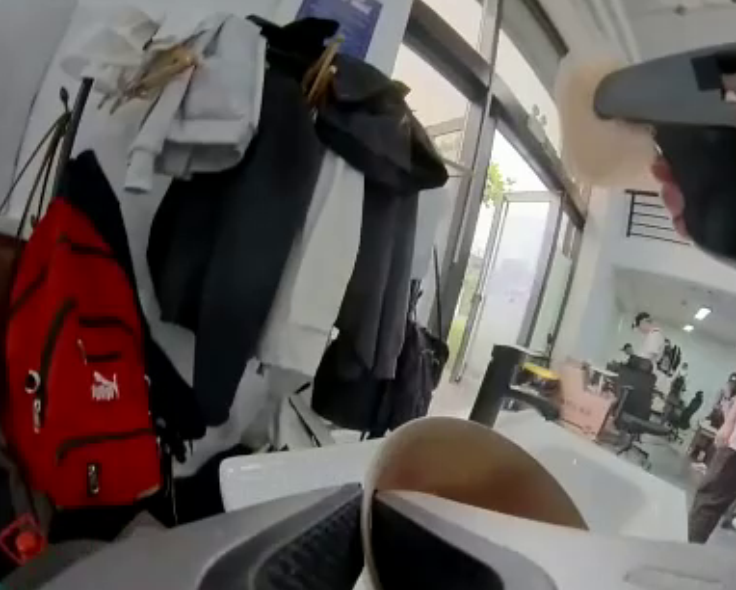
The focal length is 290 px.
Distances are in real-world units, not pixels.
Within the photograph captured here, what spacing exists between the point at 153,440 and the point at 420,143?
2.852ft

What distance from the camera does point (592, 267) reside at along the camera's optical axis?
3484mm

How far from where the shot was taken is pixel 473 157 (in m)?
1.97

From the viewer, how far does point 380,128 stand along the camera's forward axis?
1.849ft

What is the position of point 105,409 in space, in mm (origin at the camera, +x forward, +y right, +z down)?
(364, -451, 178)

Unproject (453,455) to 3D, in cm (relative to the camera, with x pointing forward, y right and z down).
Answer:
(12.3, 4.2, 7.6)

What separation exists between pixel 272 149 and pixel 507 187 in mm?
3089

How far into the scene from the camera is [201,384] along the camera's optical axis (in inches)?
21.41

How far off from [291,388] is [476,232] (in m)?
1.73

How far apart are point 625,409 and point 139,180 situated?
4241 mm

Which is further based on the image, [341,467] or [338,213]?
[338,213]

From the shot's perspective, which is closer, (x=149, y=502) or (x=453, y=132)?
(x=149, y=502)

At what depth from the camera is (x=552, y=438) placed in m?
0.51

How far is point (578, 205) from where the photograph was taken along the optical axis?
11.268 ft

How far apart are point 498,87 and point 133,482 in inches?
117.35

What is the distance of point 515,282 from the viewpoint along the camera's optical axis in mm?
3321

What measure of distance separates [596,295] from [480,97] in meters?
3.22

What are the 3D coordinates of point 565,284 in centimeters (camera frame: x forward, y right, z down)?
(369.2, 277.5, -22.5)

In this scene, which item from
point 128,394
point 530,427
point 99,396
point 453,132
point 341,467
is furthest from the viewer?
point 453,132

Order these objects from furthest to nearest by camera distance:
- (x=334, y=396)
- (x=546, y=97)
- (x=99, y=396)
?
1. (x=546, y=97)
2. (x=334, y=396)
3. (x=99, y=396)

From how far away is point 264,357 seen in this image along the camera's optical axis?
0.63m

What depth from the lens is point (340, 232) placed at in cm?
59.4

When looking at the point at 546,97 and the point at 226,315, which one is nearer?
the point at 226,315
